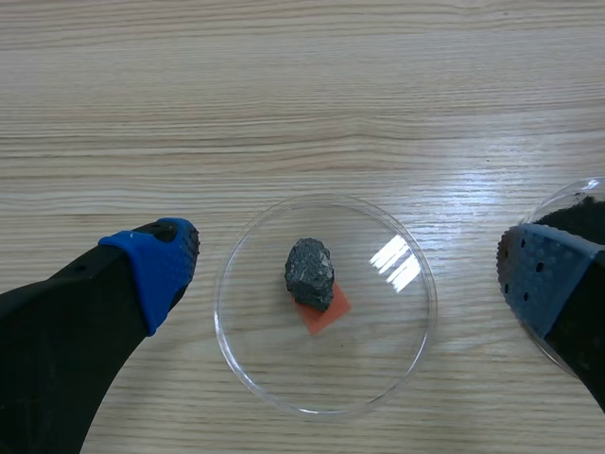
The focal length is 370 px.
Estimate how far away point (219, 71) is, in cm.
21.1
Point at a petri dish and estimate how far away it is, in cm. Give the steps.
Position in the image: (335, 373)
Edge pixels: (274, 405), (376, 207)
Apparent size = √((376 - 274)² + (405 - 207)²) = 223 px
Physical size ≈ 10.0 cm
Depth = focal length · physical size / apparent size = 370 · 10.0 / 223 = 16.6 cm
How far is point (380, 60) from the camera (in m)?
0.208
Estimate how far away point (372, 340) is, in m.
0.160
